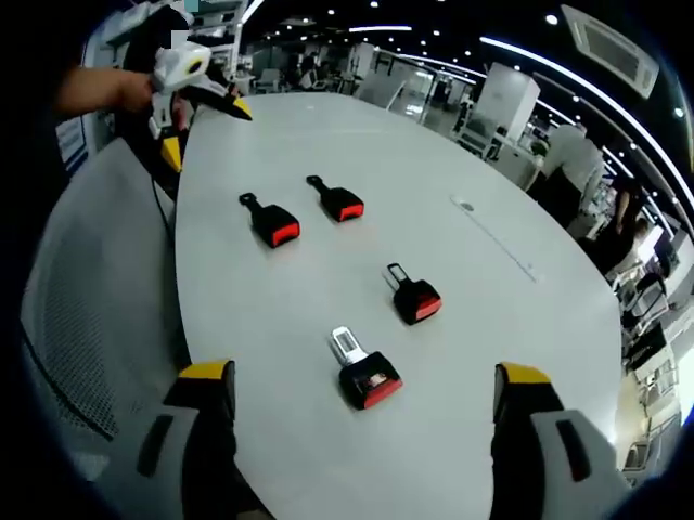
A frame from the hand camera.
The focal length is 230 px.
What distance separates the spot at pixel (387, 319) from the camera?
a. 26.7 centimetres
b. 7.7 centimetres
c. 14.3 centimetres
a
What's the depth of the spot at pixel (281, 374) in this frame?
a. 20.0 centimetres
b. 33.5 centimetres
a
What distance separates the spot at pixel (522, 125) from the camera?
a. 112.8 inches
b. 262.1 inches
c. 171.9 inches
a
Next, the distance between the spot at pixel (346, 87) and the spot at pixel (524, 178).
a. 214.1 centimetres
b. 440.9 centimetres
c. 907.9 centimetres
b
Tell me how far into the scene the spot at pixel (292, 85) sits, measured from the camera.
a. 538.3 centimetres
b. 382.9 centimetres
b
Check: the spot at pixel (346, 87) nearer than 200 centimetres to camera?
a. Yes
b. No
b
